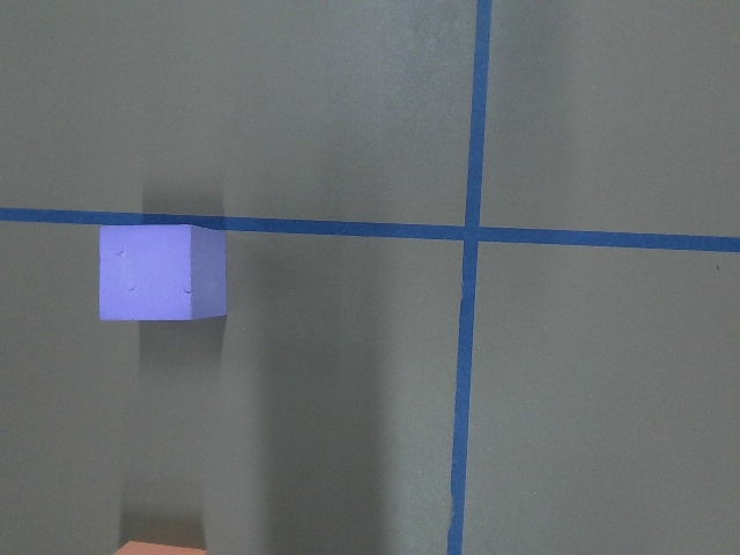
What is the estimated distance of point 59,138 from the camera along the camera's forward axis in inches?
16.11

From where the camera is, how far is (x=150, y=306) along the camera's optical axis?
33.6 cm

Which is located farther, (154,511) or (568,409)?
(154,511)

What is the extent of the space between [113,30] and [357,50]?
18.9 centimetres

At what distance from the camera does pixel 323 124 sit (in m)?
0.39

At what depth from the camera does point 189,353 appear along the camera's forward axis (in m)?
0.40

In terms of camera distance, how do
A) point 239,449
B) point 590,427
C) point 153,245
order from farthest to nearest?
point 239,449
point 590,427
point 153,245

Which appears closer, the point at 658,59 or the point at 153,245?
the point at 153,245

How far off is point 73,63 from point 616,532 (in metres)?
0.52

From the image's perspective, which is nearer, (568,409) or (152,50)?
(568,409)

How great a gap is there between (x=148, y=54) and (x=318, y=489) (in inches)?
13.60

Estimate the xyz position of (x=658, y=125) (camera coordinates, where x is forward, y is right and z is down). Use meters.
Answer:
(0.364, 0.197, -0.103)

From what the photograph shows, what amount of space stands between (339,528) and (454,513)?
8.3 centimetres

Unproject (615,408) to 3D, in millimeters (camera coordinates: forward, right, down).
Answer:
(363, 168, 90)

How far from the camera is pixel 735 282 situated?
357 millimetres

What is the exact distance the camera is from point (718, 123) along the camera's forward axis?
360mm

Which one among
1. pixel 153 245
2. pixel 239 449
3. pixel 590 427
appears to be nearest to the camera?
pixel 153 245

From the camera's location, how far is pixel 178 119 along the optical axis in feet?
1.31

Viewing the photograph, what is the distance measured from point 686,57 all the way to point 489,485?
32.2 cm

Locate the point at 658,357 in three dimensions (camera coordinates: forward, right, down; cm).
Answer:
(36.1, 19.5, 5.5)

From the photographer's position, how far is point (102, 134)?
15.96 inches

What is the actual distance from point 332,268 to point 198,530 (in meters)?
0.21

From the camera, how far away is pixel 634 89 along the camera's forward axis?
36.6 centimetres
